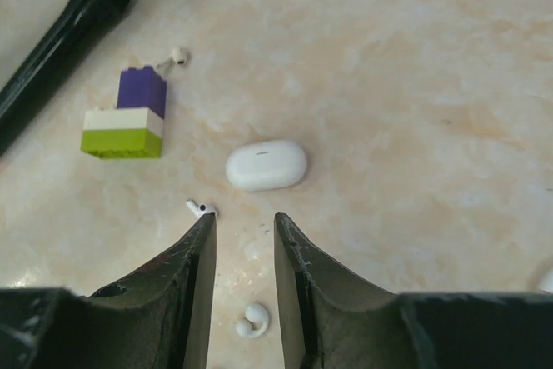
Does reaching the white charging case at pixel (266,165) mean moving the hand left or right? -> right
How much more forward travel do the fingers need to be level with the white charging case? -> about 11.2cm
